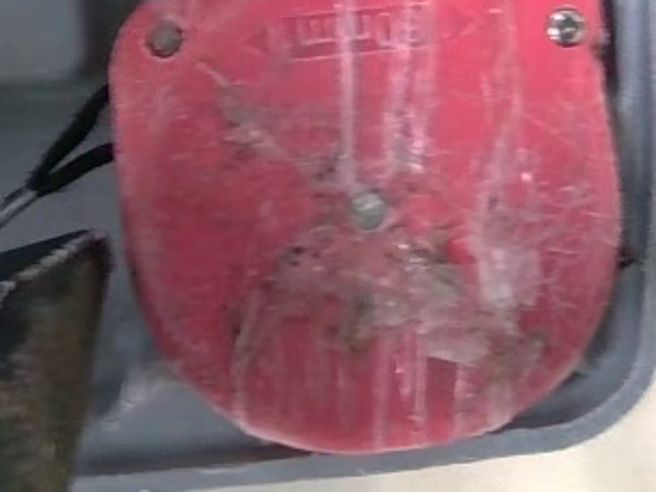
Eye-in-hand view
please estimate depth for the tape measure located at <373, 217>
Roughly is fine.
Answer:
9 centimeters.
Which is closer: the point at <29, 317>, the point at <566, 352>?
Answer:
The point at <29, 317>.
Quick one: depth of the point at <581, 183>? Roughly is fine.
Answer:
9 centimeters.
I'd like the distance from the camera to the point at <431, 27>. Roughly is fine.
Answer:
9 centimeters.
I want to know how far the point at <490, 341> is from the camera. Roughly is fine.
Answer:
10 centimeters.
